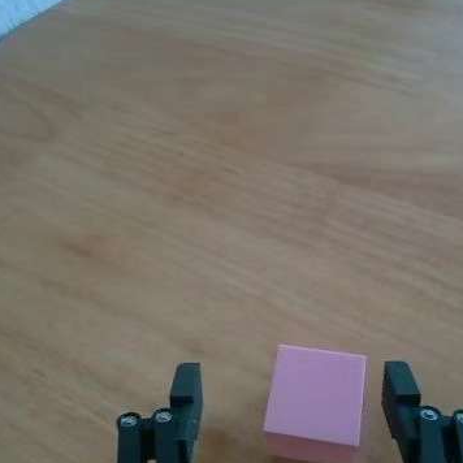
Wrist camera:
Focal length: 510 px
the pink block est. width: 1.1 in.
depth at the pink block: 6.5 in.
